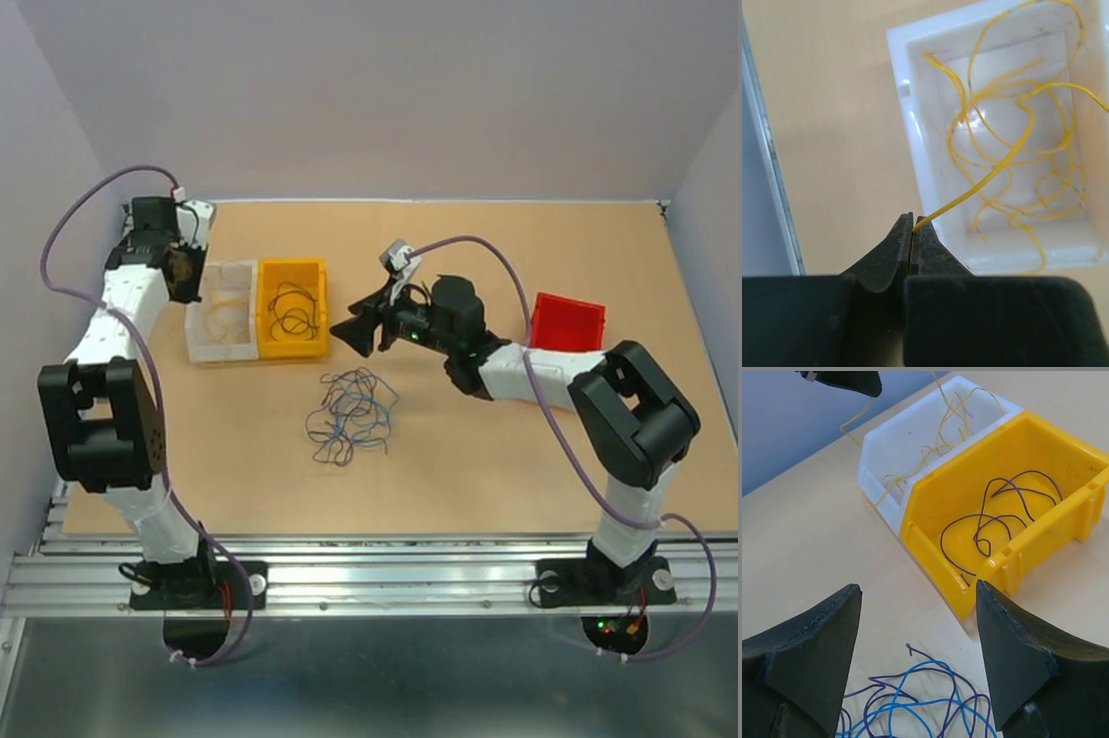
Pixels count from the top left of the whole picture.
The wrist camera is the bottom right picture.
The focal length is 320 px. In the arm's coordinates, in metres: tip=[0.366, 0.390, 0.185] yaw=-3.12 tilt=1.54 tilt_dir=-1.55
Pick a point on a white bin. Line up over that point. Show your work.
White bin: pixel (902, 443)
Going straight down, the gripper lands at: (970, 680)
Gap right in the image ~ -0.049 m
Gap up in the image ~ 0.269 m
Image right, in the arm's axes = (cos(yaw), sin(yaw)) = (cos(-3.12), sin(-3.12)) = (-1.000, -0.022)
Image up, in the arm's axes = (-sin(yaw), cos(yaw)) = (0.022, -1.000)
Move = gap right * image right + gap up * image up = -0.049 * (-1.000, -0.022) + 0.269 * (0.022, -1.000) = (0.055, -0.268) m
Goal = tip + move = (0.366, 0.390) + (0.055, -0.268) = (0.421, 0.122) m
Distance to move = sqrt(0.055**2 + (-0.268)**2) = 0.274 m
Lined up to begin with (within 0.02 m)? 0.274 >= 0.02, so no
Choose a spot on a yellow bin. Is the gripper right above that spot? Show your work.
Yellow bin: pixel (935, 554)
Going straight down, the gripper lands at: (970, 680)
Gap right in the image ~ -0.016 m
Gap up in the image ~ 0.100 m
Image right, in the arm's axes = (cos(yaw), sin(yaw)) = (cos(-3.12), sin(-3.12)) = (-1.000, -0.022)
Image up, in the arm's axes = (-sin(yaw), cos(yaw)) = (0.022, -1.000)
Move = gap right * image right + gap up * image up = -0.016 * (-1.000, -0.022) + 0.100 * (0.022, -1.000) = (0.018, -0.100) m
Goal = tip + move = (0.366, 0.390) + (0.018, -0.100) = (0.384, 0.290) m
Distance to move = sqrt(0.018**2 + (-0.100)**2) = 0.102 m
Lined up (within 0.02 m)? 0.102 >= 0.02, so no
